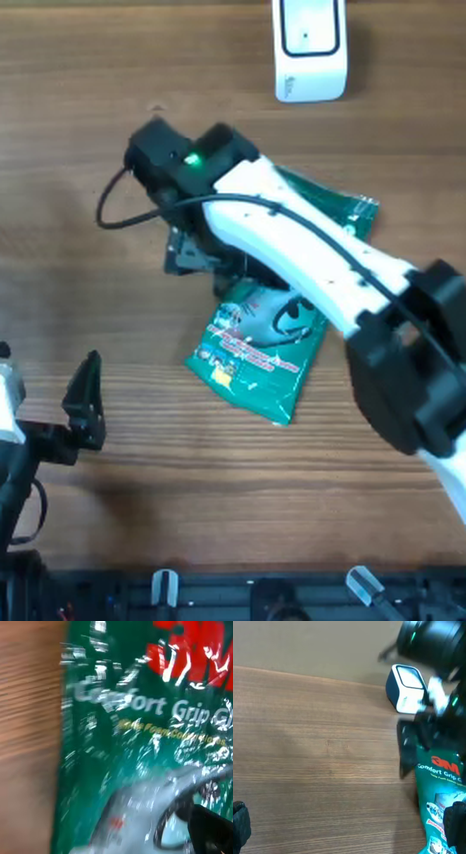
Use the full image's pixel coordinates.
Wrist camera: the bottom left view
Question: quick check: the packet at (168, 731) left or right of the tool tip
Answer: Right.

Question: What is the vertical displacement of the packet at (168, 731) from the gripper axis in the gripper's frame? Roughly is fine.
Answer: Up 21 millimeters.

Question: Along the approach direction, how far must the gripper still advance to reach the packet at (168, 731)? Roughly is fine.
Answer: 46 millimeters.

